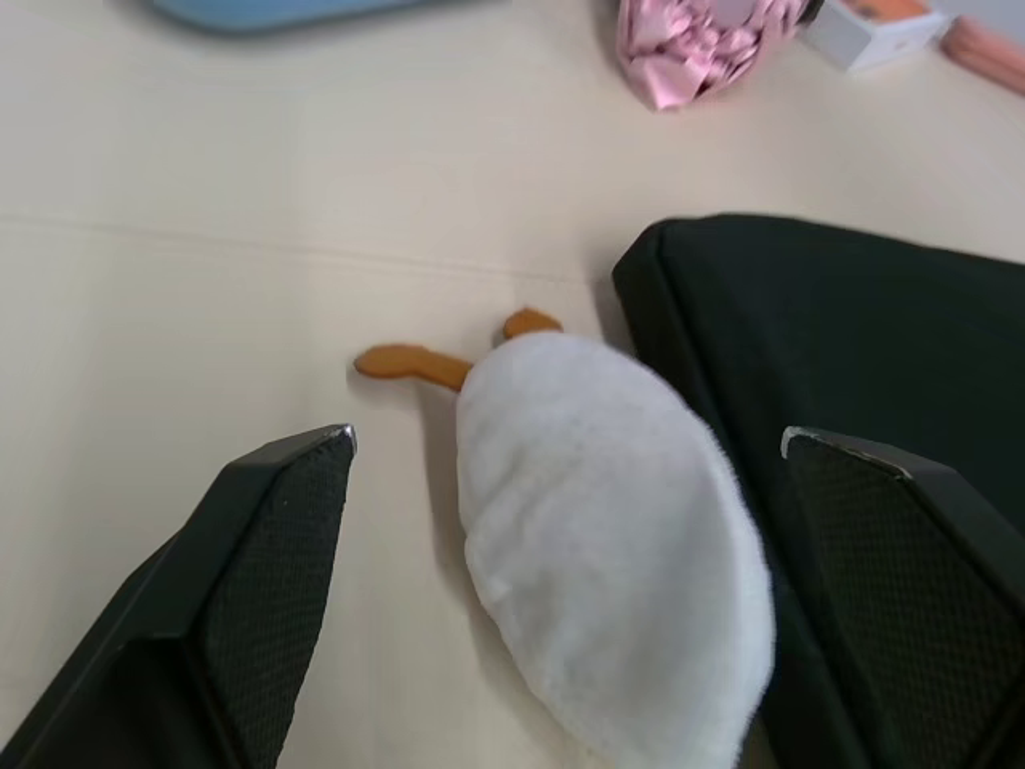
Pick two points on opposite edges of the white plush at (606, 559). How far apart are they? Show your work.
Physical size ≈ 5.8 cm
Opposite edges: (485, 608), (741, 506)
Size in the image = √((741 - 485)² + (608 - 506)²) = 276 px
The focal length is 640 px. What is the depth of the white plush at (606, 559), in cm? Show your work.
Distance = focal length × physical size / size in the image = 640 × 5.8 / 276 = 13.4 cm
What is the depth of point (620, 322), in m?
0.22
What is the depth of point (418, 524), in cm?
14.4
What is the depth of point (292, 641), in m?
0.07
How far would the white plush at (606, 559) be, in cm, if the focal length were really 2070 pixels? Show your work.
Distance = focal length × physical size / size in the image = 2070 × 5.8 / 276 = 43.5 cm
